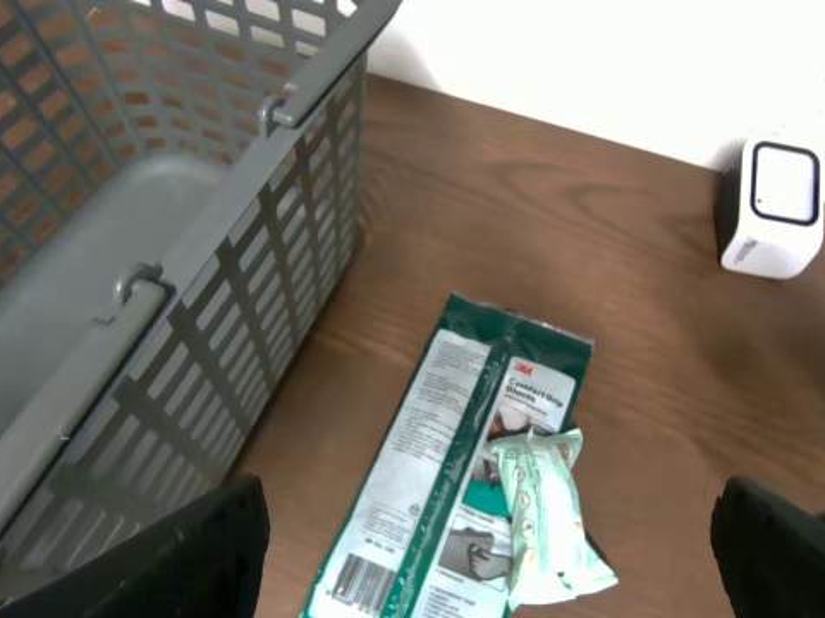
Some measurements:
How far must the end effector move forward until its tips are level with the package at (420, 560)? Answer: 0.210m
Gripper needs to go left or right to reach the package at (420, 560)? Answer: Left
